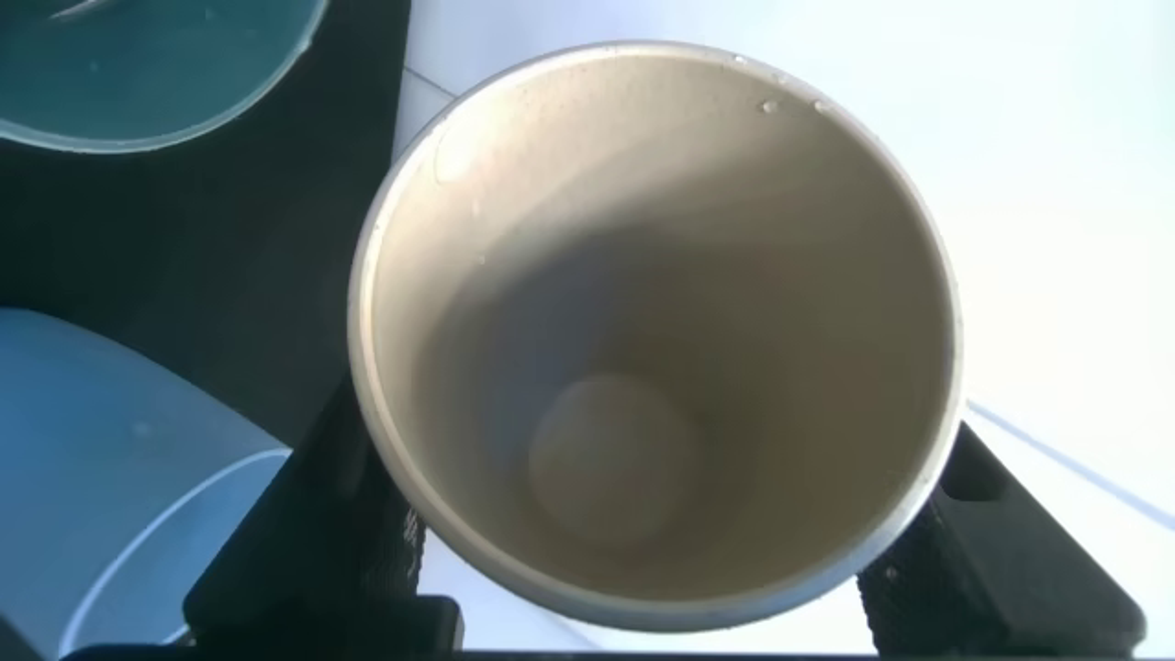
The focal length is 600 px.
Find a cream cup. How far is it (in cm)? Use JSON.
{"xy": [663, 331], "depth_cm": 13.3}
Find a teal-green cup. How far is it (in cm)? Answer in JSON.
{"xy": [149, 74], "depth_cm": 10.0}
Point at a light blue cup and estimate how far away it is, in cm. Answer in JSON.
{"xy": [111, 496], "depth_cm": 15.1}
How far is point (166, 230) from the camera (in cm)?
21.8
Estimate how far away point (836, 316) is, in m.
0.097
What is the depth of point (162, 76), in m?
0.100
